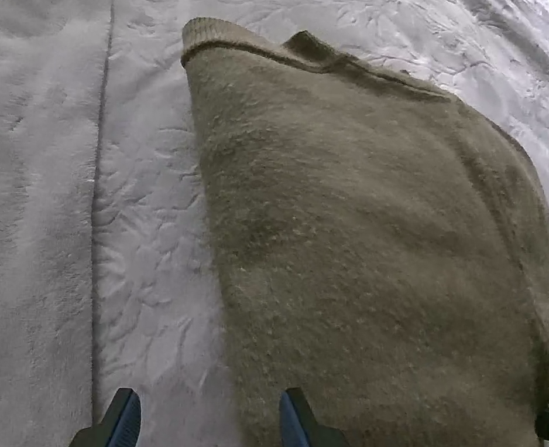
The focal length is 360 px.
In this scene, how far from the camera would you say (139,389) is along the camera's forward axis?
154mm

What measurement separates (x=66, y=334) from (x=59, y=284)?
2.6cm

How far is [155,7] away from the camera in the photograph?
0.231 meters

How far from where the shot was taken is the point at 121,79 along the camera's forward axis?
20.2cm

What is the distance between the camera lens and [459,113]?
232 millimetres

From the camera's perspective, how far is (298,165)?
0.166 m

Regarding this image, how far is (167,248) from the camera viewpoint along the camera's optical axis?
7.09 inches

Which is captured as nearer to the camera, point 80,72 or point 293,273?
point 293,273

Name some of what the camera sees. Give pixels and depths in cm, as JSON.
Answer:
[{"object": "crinkled lavender bedspread", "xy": [147, 267], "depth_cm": 17.4}, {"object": "brown knitted sweater", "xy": [370, 255], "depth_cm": 15.9}]

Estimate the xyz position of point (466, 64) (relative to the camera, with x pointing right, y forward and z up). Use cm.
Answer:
(20.0, 30.4, 17.0)

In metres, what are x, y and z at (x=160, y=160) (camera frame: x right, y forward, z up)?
(-0.062, 0.193, 0.037)

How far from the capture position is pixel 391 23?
0.289 m

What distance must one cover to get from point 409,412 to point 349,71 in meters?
0.201

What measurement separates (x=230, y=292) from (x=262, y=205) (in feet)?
0.135

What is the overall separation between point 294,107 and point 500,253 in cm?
15.2

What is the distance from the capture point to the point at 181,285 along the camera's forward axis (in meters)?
0.176

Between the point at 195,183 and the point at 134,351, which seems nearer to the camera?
the point at 134,351
